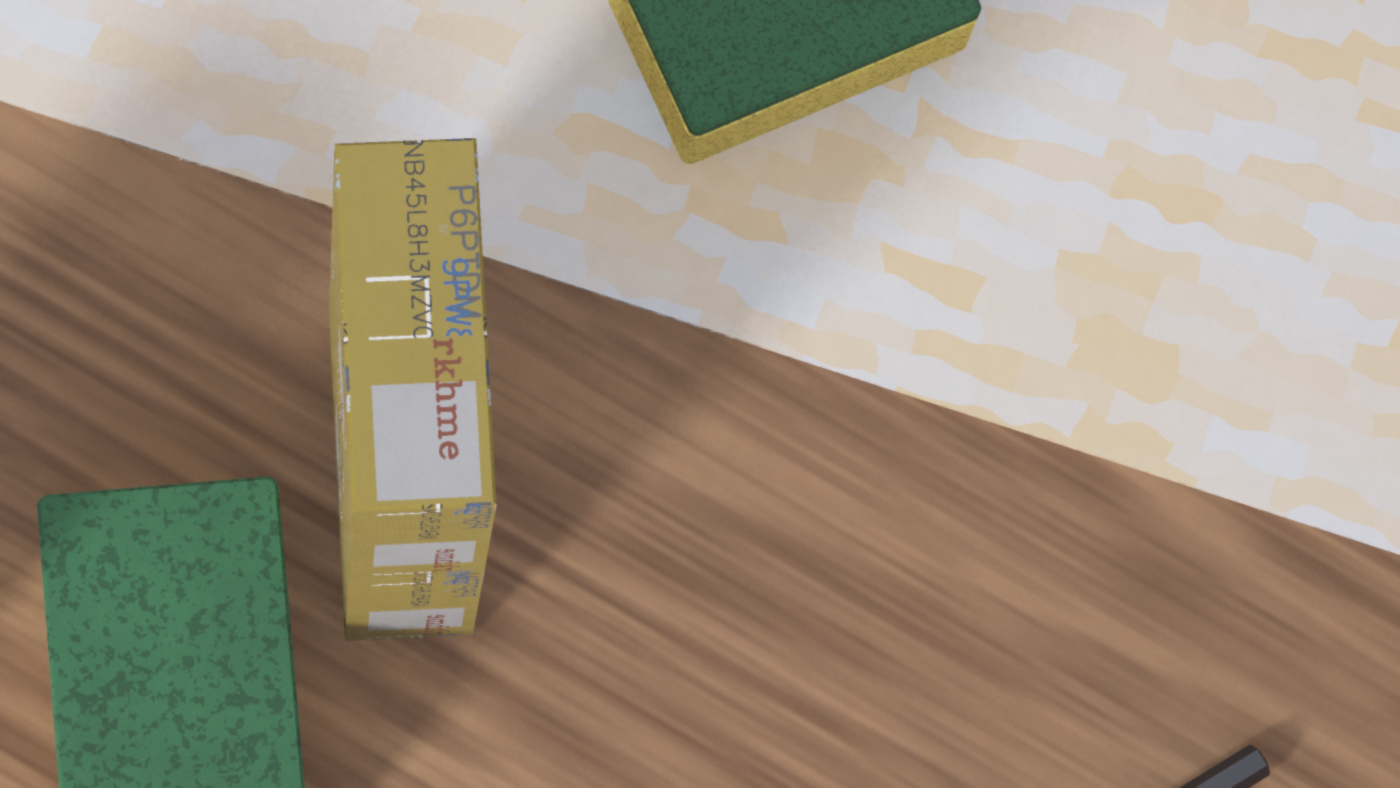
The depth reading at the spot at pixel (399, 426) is 4.5 feet.
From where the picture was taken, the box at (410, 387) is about 4.5 feet away.
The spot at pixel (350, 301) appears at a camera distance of 4.5 feet.
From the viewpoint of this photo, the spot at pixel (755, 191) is 5.2 feet away.
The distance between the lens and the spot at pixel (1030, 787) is 5.1 feet.
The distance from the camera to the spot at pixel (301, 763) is 4.9 feet.
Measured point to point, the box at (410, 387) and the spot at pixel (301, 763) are 0.5 feet apart.
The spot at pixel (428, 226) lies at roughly 4.6 feet from the camera.
